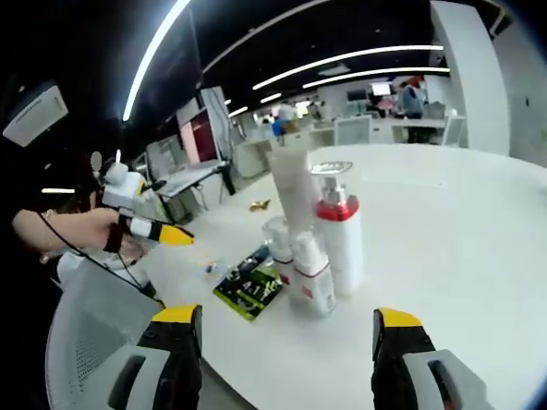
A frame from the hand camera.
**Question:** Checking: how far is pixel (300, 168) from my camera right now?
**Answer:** about 19.2 centimetres

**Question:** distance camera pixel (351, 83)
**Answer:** about 406.6 centimetres

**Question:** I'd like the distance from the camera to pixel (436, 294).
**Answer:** about 16.1 centimetres

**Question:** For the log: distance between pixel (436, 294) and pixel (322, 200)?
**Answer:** about 19.6 centimetres

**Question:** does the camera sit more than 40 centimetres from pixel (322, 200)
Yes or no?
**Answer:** no

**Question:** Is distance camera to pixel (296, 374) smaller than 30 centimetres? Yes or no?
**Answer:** yes

